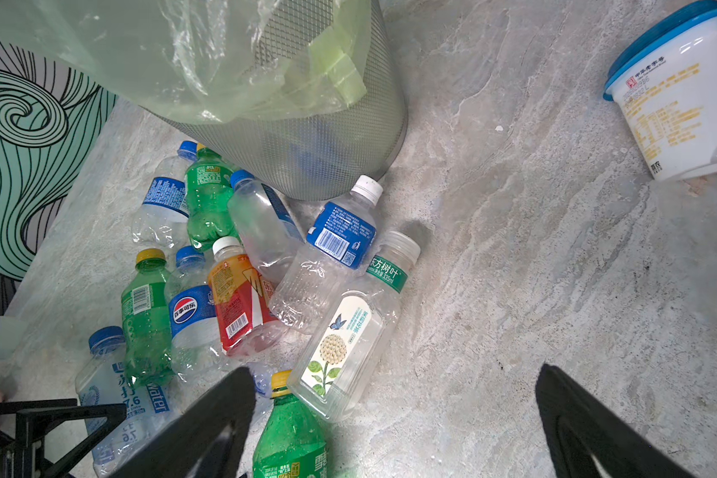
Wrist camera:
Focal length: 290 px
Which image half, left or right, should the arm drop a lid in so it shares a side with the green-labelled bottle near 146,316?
left
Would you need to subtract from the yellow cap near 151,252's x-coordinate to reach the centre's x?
no
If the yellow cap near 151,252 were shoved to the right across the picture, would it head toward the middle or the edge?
the middle
